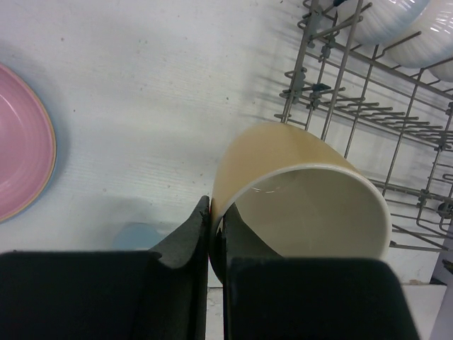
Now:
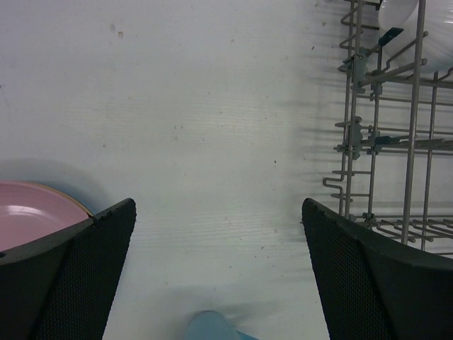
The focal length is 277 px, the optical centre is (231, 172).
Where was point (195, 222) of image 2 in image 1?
[143, 138]
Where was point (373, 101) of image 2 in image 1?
[320, 63]
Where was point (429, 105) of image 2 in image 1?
[364, 80]
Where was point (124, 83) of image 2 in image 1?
out of view
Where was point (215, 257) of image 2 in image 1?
[156, 174]
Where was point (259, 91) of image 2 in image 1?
[225, 28]
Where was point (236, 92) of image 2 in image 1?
[203, 23]
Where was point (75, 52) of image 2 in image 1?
out of view
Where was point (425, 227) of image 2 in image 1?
hidden
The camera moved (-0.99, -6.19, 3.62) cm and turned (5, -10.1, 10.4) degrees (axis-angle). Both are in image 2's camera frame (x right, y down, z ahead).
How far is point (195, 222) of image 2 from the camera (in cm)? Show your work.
Same point in image 1: (143, 138)
Lens distortion: small
Without the rotation = (143, 138) rotated by (-5, 10.1, -10.4) degrees = (192, 175)
Shift in y = 175 − 222 = -47 px
Pixels from centre = 175 − 172 = 3 px
Depth = (focal length × move down − pixels from centre × move ahead) / shift = (277 × (-6.19) − 3 × 3.62) / (-47) = (-1714.63 − 10.86) / (-47) = -1725.49 / (-47) = 36.7 cm
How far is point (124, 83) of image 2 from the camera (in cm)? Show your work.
Same point in image 1: out of view, so can't triangulate
Depth ≈ 32.7 cm
